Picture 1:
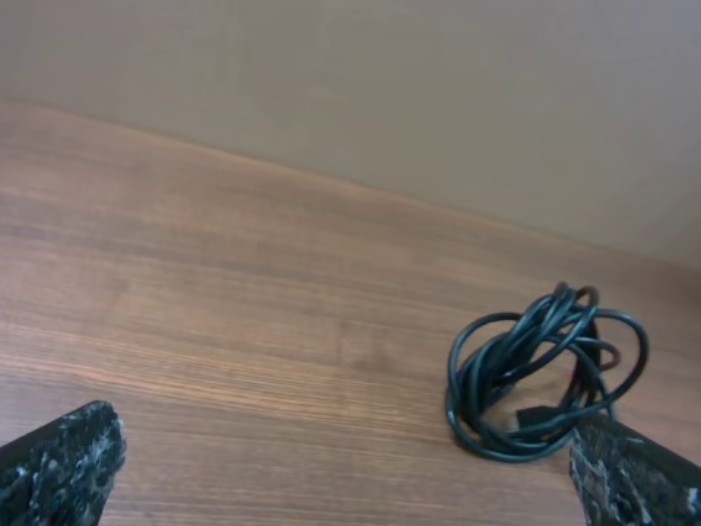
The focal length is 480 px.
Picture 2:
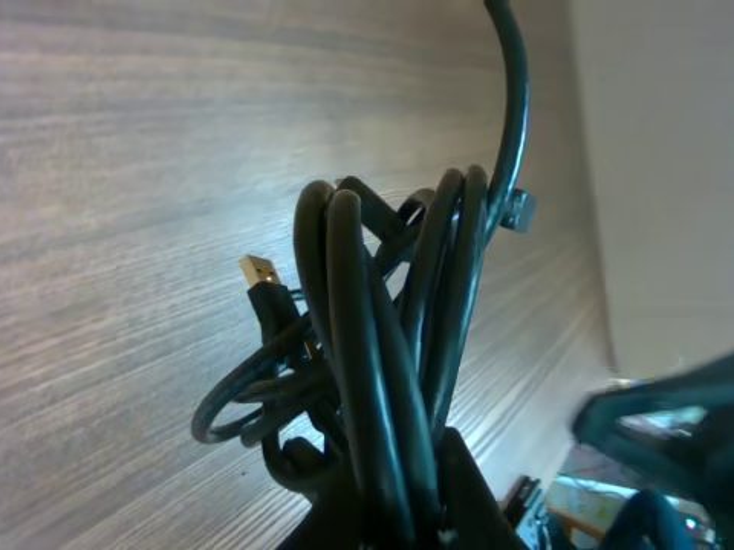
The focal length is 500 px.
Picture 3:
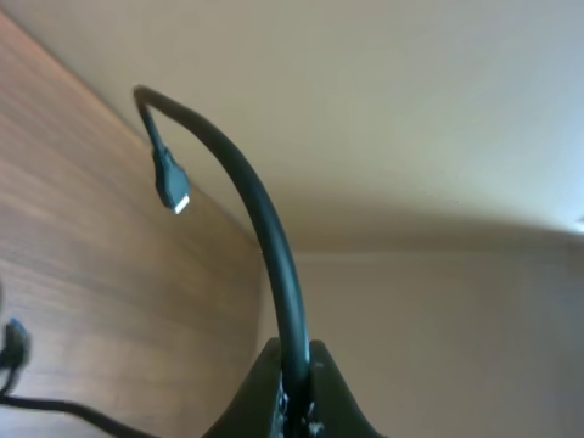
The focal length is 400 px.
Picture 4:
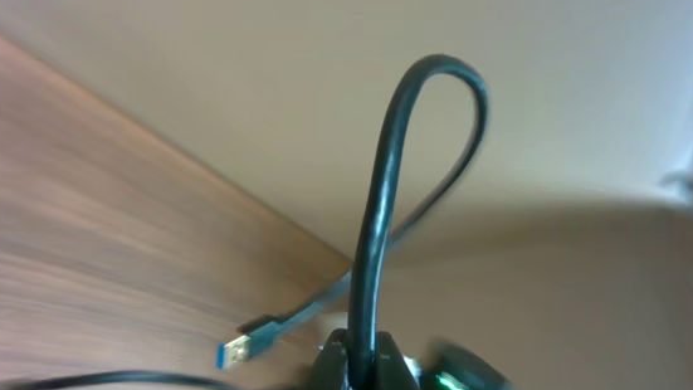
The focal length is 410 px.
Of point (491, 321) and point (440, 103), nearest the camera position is point (440, 103).
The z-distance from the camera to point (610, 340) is 803 mm.
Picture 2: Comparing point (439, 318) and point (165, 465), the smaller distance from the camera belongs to point (439, 318).
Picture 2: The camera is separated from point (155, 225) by 276 mm.
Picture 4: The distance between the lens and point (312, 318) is 860 mm.
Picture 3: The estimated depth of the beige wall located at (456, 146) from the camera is 563 mm.
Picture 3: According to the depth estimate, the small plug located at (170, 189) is 178 mm from the camera.
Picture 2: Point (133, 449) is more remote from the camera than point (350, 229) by 184 mm.
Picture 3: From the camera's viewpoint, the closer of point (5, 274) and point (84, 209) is point (5, 274).
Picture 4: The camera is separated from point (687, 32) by 475 mm.
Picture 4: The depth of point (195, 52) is 497 mm.
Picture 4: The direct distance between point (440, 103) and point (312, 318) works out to 525 mm.
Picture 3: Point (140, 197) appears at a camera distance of 582 mm.
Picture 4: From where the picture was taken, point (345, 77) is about 532 mm away.
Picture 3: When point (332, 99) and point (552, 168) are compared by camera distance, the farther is point (552, 168).
